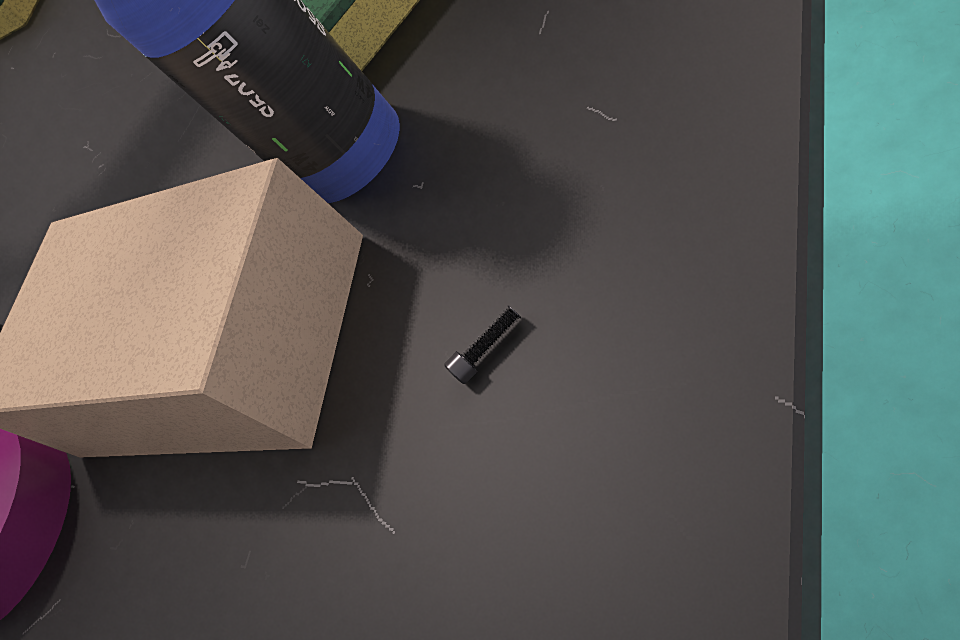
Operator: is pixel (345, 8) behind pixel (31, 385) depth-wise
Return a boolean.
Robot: True
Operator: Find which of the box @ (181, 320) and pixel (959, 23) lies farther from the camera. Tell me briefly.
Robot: Probably pixel (959, 23).
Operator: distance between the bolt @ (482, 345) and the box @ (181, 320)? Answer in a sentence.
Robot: My estimate is 8.1 centimetres.
